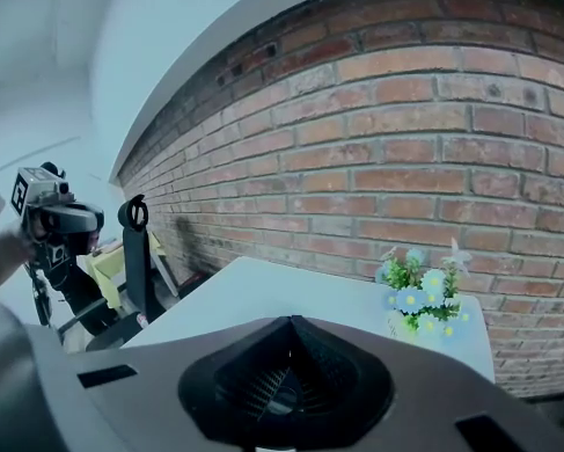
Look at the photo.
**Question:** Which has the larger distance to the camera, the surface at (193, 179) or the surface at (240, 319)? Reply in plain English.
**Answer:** That's the surface at (193, 179).

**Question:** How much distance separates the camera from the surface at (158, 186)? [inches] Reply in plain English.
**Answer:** Looks like 39.7 inches.

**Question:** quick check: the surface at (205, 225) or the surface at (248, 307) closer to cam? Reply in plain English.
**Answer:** The surface at (248, 307) is nearer the lens.

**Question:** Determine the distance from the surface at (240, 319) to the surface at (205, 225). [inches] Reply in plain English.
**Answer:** It comes to 21.1 inches.

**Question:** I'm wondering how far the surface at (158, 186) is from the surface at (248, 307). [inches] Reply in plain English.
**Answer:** About 40.6 inches, straight-line.

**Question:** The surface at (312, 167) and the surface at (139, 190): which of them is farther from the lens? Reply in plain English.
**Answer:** The more distant is the surface at (139, 190).

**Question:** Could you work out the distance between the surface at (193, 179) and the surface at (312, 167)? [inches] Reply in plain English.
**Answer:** ~22.0 inches

